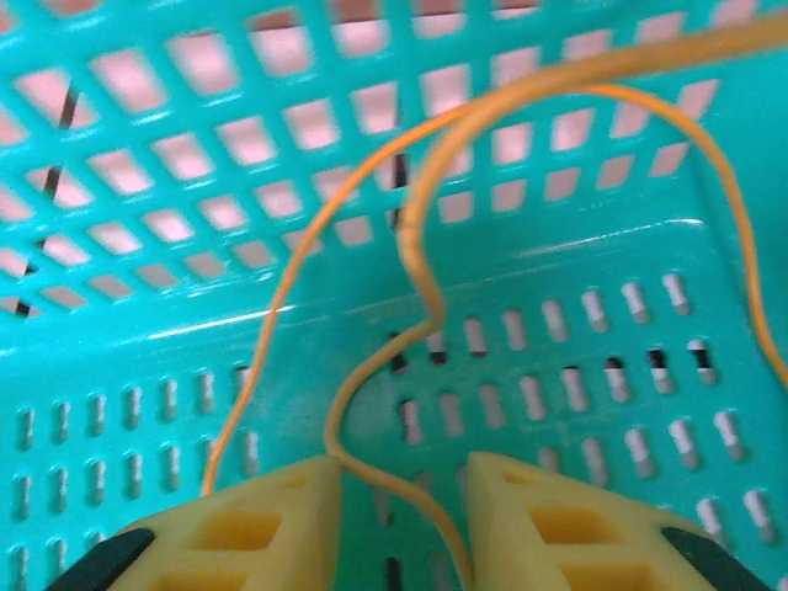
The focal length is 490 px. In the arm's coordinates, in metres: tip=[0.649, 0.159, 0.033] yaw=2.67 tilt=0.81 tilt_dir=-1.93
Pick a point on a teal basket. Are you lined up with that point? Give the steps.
Teal basket: pixel (597, 357)
Where the gripper would land if it went straight down: (409, 479)
Offset right in the picture ≈ 0.041 m
Offset up in the picture ≈ 0.023 m
Picture right, in the arm's axes = (cos(yaw), sin(yaw)) = (cos(2.67), sin(2.67)) = (-0.891, 0.454)
Picture up, in the arm's axes = (-sin(yaw), cos(yaw)) = (-0.454, -0.891)
Move = offset right × picture right + offset up × picture up = 0.041 × (-0.891, 0.454) + 0.023 × (-0.454, -0.891) = (-0.047, -0.002) m
Goal = tip + move = (0.649, 0.159) + (-0.047, -0.002) = (0.602, 0.157) m
Length of the move = √((-0.047)² + (-0.002)²) = 0.047 m
Lined up (within 0.02 m)? 0.047 ≥ 0.02, so no
